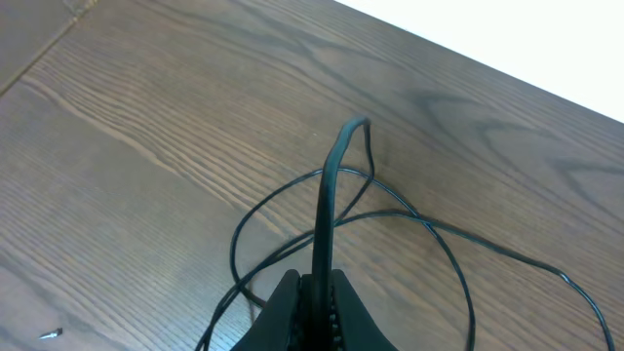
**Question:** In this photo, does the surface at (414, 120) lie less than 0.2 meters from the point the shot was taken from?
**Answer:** no

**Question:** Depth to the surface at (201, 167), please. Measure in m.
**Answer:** 0.409

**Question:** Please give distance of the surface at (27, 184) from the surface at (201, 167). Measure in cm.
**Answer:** 22.5

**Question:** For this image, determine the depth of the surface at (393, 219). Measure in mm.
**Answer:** 384

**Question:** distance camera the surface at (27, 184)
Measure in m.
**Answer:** 0.405

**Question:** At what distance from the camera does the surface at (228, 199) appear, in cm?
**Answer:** 39.5

